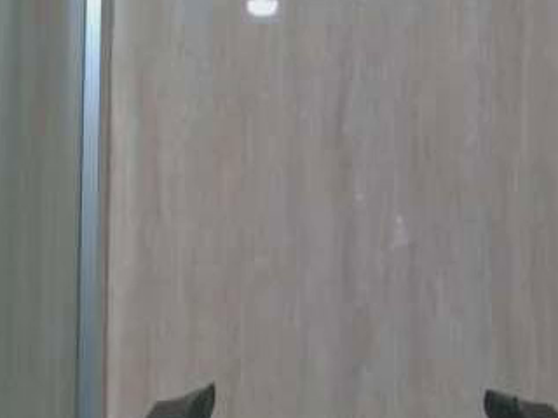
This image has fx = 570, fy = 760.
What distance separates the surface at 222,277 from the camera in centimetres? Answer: 81 cm
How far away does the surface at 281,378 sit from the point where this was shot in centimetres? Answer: 79 cm
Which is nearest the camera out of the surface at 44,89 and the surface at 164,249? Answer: the surface at 44,89
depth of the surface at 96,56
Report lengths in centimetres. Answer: 81 cm
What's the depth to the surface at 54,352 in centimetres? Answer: 74 cm
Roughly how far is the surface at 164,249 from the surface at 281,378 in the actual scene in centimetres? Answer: 21 cm
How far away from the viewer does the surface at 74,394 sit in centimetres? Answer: 77 cm
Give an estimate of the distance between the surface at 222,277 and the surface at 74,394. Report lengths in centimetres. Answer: 22 cm
